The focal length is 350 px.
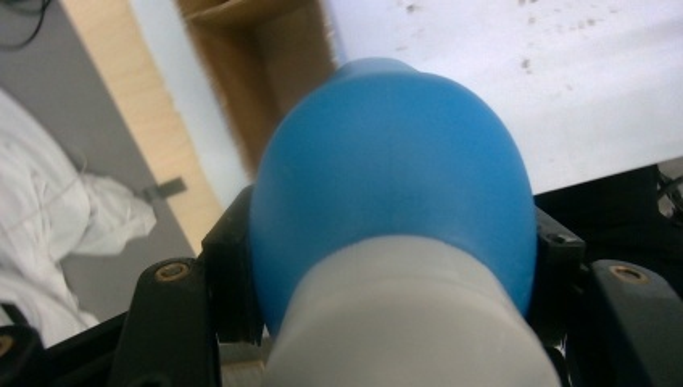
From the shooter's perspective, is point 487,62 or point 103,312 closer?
point 487,62

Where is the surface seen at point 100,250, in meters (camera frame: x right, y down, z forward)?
(-0.888, 0.209, 1.277)

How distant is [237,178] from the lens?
47.3 cm

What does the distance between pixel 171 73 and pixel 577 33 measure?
0.472 metres

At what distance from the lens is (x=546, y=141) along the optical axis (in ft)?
1.393

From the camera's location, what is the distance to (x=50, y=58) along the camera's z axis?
107.5 centimetres

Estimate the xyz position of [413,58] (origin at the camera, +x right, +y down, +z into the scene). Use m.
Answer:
(0.082, -0.155, 0.399)

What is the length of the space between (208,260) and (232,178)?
0.415 m

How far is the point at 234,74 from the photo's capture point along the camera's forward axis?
1.011ft

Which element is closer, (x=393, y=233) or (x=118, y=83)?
(x=393, y=233)

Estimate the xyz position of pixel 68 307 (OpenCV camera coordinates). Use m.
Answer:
(-1.063, 0.440, 1.348)

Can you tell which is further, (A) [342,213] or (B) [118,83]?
(B) [118,83]

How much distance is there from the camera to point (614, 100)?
40.4 cm

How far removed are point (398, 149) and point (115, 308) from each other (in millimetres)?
1685

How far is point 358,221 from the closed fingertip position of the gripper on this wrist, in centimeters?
4.6

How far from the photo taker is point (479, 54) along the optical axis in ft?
1.292

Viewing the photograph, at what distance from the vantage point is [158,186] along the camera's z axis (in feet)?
1.636

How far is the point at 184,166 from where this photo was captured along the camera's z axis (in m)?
0.481

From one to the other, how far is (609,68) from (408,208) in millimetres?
458

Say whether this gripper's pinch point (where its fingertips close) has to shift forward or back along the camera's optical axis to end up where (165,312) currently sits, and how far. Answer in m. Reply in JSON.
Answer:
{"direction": "back", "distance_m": 0.052}

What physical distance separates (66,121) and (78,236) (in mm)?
400

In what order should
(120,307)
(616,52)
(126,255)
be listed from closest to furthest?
1. (616,52)
2. (126,255)
3. (120,307)

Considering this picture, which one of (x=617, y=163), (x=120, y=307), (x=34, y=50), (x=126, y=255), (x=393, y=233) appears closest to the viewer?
(x=393, y=233)

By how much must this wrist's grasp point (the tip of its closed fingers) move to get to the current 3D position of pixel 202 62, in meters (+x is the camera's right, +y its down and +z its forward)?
(-0.113, -0.105, 0.144)

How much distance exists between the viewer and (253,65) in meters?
0.367

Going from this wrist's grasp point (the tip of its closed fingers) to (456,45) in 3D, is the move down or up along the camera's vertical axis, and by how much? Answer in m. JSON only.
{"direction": "up", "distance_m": 0.174}

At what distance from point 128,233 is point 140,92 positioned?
0.995m
